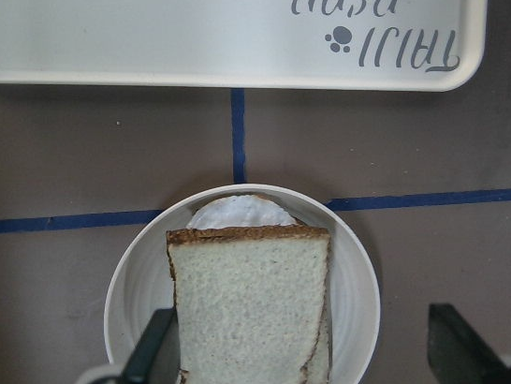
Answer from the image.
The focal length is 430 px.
### I need to center on the bread at [251, 282]. Shift left or right?
Left.

### Along the approach axis only, how far from the fingertips to the bread at [251, 282] (centimeters)? Round it.
13 centimeters.

